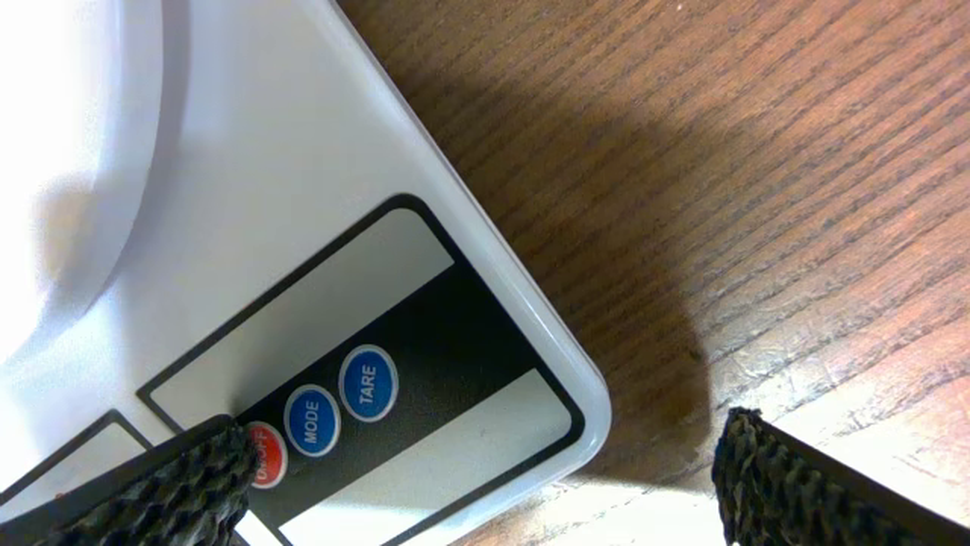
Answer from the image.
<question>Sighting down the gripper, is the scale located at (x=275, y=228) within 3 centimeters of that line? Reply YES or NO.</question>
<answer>NO</answer>
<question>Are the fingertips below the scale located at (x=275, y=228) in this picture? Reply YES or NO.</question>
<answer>YES</answer>
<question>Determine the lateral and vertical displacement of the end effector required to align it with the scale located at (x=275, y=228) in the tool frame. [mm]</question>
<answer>left 36 / up 42</answer>
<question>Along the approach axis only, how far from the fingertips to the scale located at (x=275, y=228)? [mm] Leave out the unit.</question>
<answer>8</answer>
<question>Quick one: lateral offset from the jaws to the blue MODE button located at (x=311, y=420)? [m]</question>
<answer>left 0.032</answer>
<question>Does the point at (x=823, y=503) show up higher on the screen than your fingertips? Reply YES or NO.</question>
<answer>NO</answer>
